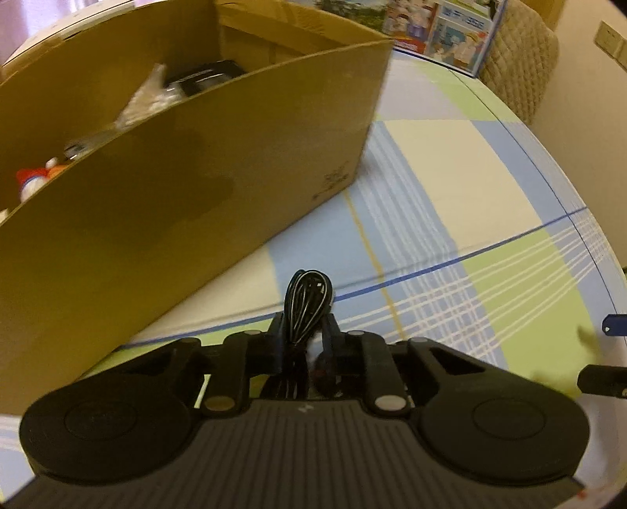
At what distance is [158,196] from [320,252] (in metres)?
0.13

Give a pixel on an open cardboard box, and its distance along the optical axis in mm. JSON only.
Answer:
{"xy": [188, 168], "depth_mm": 102}

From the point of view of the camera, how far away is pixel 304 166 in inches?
6.42

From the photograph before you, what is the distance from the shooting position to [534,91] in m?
0.57

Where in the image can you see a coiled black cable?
(308, 302)

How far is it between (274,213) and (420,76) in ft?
1.21

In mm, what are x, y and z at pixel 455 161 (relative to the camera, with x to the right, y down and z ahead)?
(157, -95, 275)

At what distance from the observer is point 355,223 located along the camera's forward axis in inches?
8.73

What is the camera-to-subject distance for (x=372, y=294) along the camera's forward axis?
7.65 inches

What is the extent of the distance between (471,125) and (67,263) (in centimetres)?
42.6

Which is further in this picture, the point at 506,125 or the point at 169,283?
the point at 506,125

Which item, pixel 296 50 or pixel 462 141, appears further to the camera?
pixel 462 141

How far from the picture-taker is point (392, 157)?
0.27m

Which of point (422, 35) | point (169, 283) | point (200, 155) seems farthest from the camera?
point (422, 35)

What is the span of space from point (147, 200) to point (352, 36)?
14.7 cm

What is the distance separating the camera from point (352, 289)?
0.639ft

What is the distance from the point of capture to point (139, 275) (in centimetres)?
12.3

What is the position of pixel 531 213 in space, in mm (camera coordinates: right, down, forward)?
(247, -41, 252)

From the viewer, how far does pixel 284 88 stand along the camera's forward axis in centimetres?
10.6
